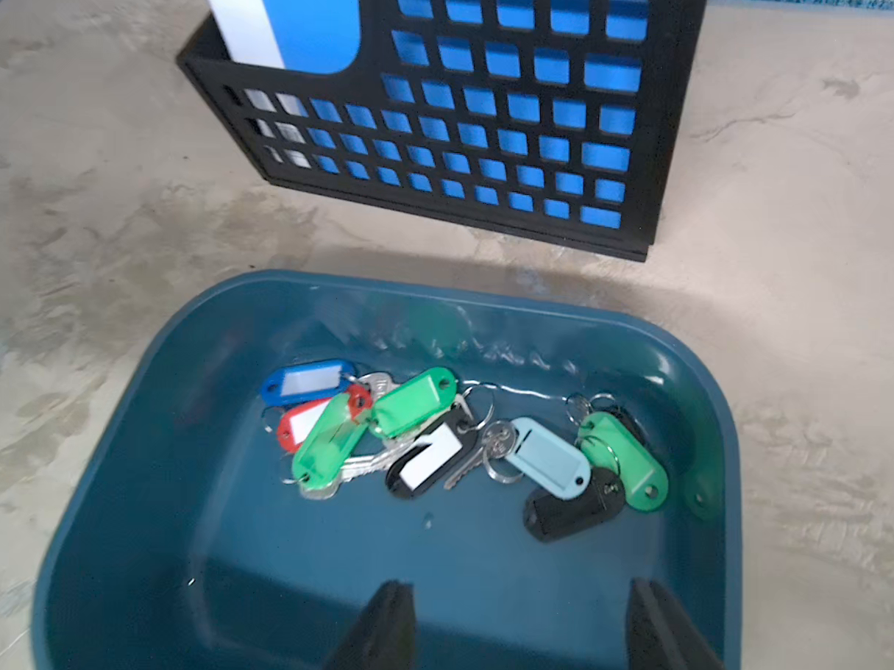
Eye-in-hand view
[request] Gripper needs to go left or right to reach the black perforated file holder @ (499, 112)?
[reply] Left.
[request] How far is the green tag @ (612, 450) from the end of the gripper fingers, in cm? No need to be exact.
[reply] 15 cm.
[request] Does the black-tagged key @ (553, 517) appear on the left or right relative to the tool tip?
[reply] Right.
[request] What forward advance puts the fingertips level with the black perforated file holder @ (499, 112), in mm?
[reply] 183 mm.
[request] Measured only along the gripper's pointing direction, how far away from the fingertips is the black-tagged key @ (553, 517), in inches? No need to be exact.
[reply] 4 in.
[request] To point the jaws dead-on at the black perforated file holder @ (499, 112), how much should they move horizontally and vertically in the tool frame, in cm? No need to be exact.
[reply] 1 cm to the left and 7 cm up.
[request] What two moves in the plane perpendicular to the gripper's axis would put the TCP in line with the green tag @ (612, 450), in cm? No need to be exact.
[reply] 4 cm to the right and 6 cm down.
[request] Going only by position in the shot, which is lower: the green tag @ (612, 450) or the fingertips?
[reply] The fingertips.
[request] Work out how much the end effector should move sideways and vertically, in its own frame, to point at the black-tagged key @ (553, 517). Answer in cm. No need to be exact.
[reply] 2 cm to the right and 9 cm down.
